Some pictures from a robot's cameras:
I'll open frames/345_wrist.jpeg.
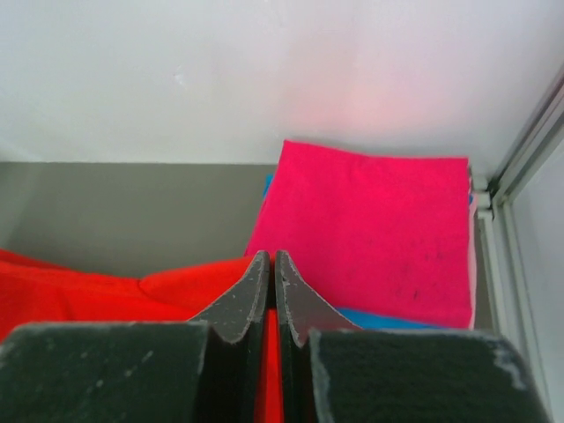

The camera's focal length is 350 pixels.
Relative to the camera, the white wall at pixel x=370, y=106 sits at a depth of 420 mm.
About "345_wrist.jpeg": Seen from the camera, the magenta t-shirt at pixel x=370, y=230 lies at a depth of 383 mm.
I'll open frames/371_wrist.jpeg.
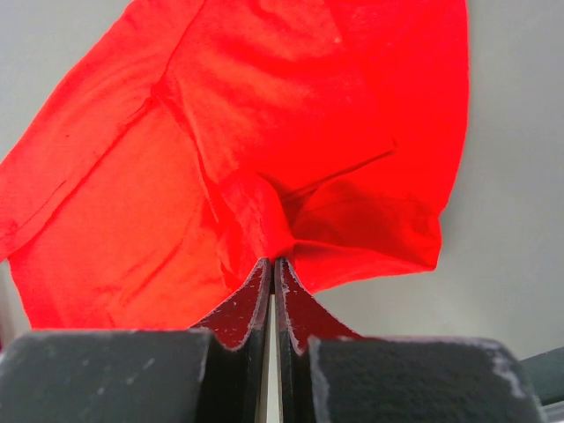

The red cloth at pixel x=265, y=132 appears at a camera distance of 285 mm.
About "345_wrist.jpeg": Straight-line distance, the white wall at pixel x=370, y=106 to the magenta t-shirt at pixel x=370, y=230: 154 mm.
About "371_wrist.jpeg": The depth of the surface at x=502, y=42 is 213 mm.
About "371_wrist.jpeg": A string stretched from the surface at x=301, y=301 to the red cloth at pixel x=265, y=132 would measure 212 mm.
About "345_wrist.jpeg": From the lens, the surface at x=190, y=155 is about 563 mm away.
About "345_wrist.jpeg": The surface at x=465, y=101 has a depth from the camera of 391 mm.
